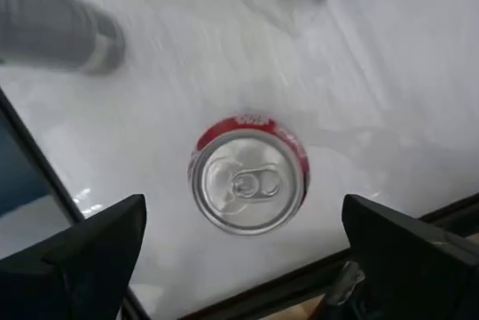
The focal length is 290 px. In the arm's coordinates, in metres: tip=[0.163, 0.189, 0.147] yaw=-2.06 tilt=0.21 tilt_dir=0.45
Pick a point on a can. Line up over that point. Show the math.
Can: at (247, 185)
Spot straight below the gripper: (252, 184)
Offset right in the image ~ -0.002 m
Offset up in the image ~ 0.000 m
Image right, in the arm's axes = (cos(yaw), sin(yaw)) = (cos(-2.06), sin(-2.06)) = (-0.470, -0.883)
Image up, in the arm's axes = (-sin(yaw), cos(yaw)) = (0.883, -0.470)
Move = offset right * image right + offset up * image up = -0.002 * (-0.470, -0.883) + 0.000 * (0.883, -0.470) = (0.001, 0.002) m
New position = tip + move = (0.163, 0.189) + (0.001, 0.002) = (0.164, 0.191) m
Distance to move = sqrt(0.001**2 + 0.002**2) = 0.002 m
Lined up before moving (within 0.02 m)? 0.002 < 0.02, so yes
